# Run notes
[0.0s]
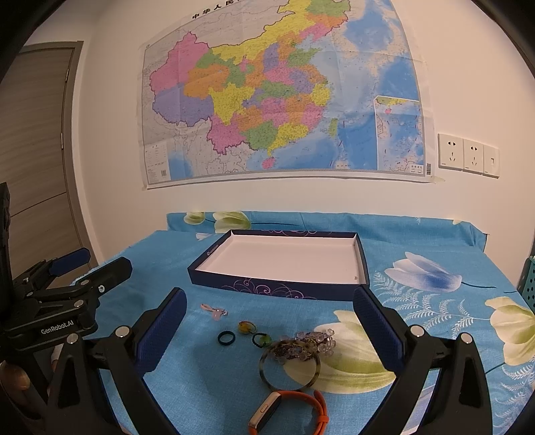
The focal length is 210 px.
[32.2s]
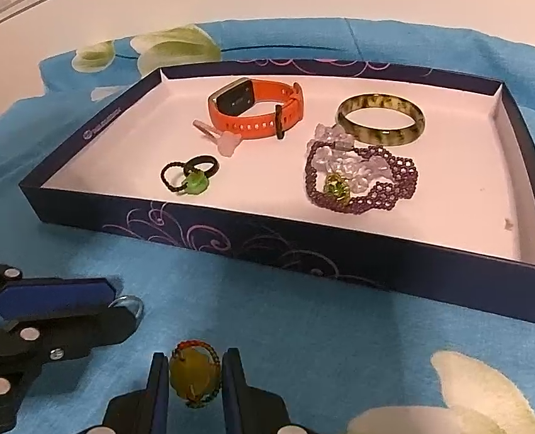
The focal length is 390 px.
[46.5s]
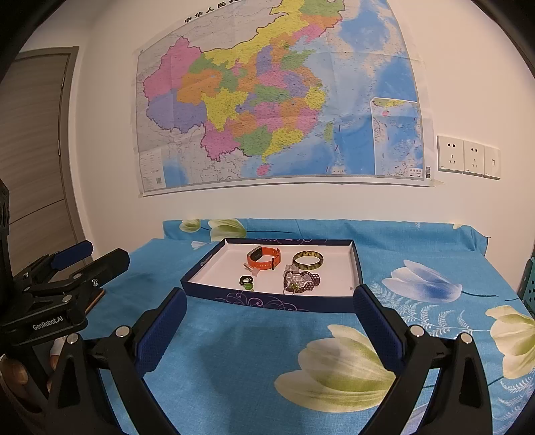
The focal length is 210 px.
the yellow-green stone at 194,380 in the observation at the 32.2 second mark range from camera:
11.4 cm
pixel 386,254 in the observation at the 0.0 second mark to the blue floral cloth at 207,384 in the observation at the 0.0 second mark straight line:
38.5 cm
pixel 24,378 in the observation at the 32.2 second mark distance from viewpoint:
9.7 cm
